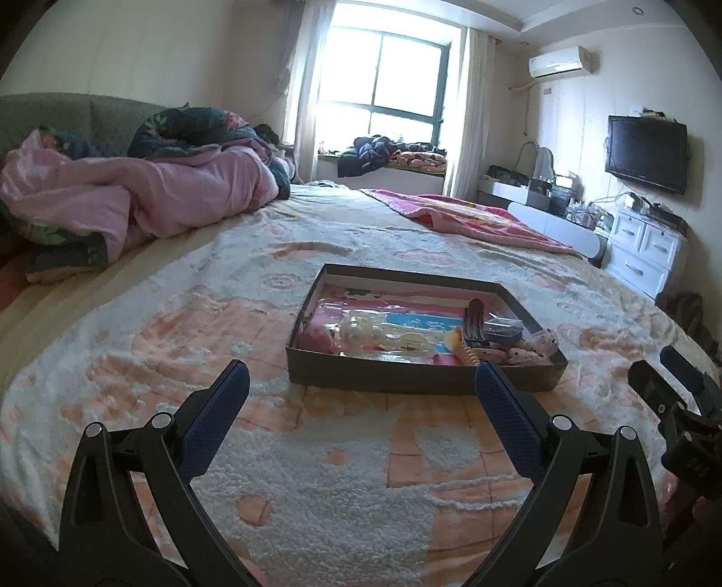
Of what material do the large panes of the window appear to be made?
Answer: Glass
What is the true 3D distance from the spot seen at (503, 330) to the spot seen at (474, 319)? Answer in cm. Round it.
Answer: 7
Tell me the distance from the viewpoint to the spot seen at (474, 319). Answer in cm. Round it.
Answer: 37
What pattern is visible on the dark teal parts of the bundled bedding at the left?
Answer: The dark teal parts bear a floral pattern.
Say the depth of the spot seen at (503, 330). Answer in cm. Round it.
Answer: 30
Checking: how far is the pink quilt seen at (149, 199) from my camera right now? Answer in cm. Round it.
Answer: 49
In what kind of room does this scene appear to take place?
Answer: The scene appears to take place in a bedroom.
